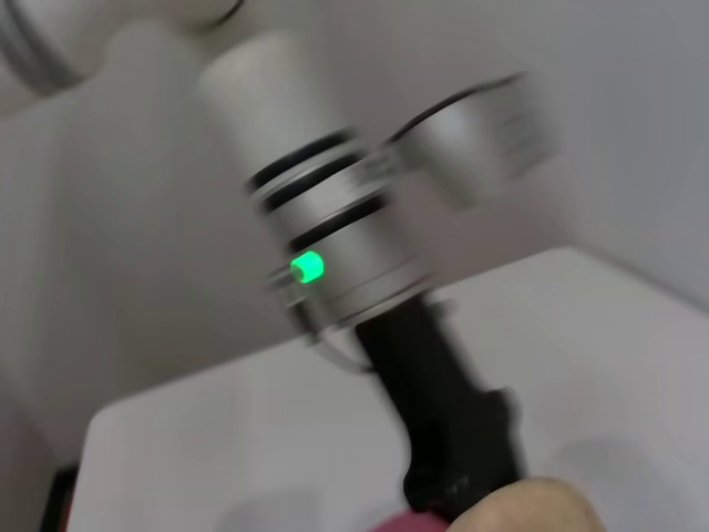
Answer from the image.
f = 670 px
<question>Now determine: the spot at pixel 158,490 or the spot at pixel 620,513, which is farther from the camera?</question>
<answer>The spot at pixel 158,490</answer>
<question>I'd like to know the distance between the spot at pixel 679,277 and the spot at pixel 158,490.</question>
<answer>Approximately 50.6 cm</answer>
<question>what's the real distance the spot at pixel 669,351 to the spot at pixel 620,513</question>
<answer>Approximately 17.7 cm</answer>
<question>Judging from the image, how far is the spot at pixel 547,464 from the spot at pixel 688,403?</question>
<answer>Approximately 11.5 cm</answer>
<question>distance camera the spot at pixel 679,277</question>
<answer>Approximately 64.6 cm</answer>
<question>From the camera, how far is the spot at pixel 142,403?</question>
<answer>Approximately 66.2 cm</answer>
